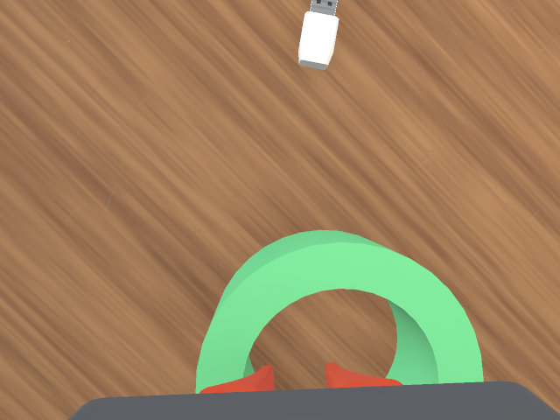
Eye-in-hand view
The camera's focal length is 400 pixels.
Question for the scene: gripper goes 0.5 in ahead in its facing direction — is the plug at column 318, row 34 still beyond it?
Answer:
yes
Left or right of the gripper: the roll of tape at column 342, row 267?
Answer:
right
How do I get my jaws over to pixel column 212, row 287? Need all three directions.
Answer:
left by 1.7 in, up by 1.1 in and forward by 1.5 in
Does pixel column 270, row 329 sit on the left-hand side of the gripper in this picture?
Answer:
yes
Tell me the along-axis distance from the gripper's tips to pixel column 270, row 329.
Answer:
1.6 in
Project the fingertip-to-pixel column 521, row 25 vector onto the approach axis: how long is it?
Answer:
1.7 in
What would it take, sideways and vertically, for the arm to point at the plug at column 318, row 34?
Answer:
right by 0.4 in and up by 5.8 in
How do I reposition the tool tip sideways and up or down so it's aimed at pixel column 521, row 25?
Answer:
right by 4.4 in and up by 6.2 in
